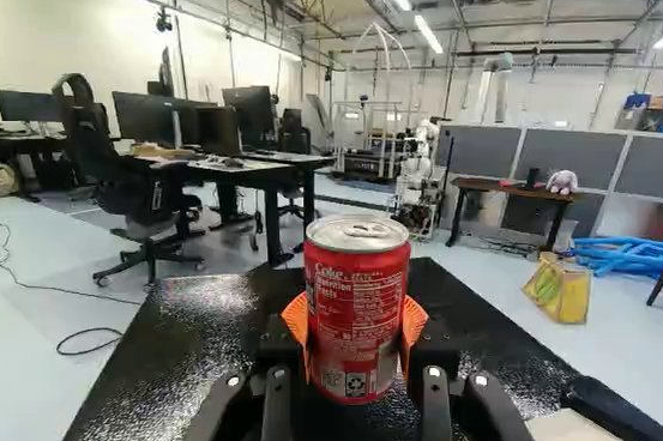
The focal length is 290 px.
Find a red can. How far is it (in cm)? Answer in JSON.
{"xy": [356, 282], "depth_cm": 13.6}
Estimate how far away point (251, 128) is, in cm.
230.6
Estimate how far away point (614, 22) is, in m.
5.678
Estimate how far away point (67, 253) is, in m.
2.212
